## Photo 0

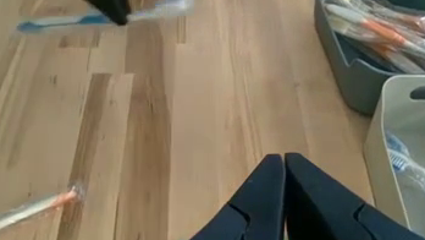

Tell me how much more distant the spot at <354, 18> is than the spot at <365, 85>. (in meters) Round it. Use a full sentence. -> Taking the spot at <365, 85> as the reference, the spot at <354, 18> is farther away by 0.06 meters.
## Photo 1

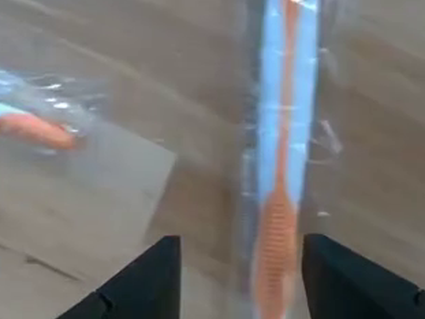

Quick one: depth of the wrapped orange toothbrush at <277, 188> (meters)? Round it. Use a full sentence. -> The wrapped orange toothbrush at <277, 188> appears at a camera distance of 0.12 meters.
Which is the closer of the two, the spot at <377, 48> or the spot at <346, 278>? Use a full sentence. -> Of the spot at <377, 48> and the spot at <346, 278>, nearest the camera position is the spot at <346, 278>.
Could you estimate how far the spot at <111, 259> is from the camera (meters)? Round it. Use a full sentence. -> Along the camera's viewing axis, the spot at <111, 259> is 0.14 meters out.
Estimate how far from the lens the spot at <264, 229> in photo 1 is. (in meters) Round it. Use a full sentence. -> The camera is separated from the spot at <264, 229> in photo 1 by 0.13 meters.
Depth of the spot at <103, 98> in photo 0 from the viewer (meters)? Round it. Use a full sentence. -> The distance from the camera to the spot at <103, 98> in photo 0 comes out to 0.42 meters.
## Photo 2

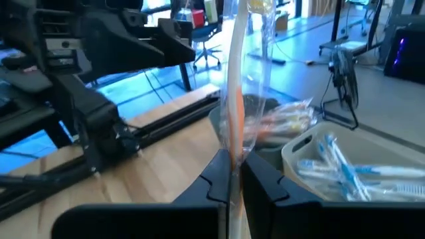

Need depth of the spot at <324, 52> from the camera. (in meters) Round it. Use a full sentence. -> The spot at <324, 52> lies at roughly 3.09 meters from the camera.
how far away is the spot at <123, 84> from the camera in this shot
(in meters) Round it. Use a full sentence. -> Seen from the camera, the spot at <123, 84> lies at a depth of 3.32 meters.
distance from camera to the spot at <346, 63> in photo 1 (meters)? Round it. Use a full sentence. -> Judging by eye, the spot at <346, 63> in photo 1 is 0.11 meters from the camera.
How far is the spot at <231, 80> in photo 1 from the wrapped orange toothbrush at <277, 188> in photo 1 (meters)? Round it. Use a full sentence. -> The spot at <231, 80> in photo 1 and the wrapped orange toothbrush at <277, 188> in photo 1 sit about 0.03 meters from each other.
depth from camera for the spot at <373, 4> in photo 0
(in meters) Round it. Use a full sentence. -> The z-distance from the camera to the spot at <373, 4> in photo 0 is 0.45 meters.
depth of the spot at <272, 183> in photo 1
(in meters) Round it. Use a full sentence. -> Judging by eye, the spot at <272, 183> in photo 1 is 0.12 meters from the camera.
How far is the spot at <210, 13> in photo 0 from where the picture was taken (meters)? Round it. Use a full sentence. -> The camera is separated from the spot at <210, 13> in photo 0 by 0.50 meters.
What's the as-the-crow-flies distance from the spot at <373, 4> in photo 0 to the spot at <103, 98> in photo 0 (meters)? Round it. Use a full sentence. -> Going straight from the spot at <373, 4> in photo 0 to the spot at <103, 98> in photo 0 covers 0.33 meters.
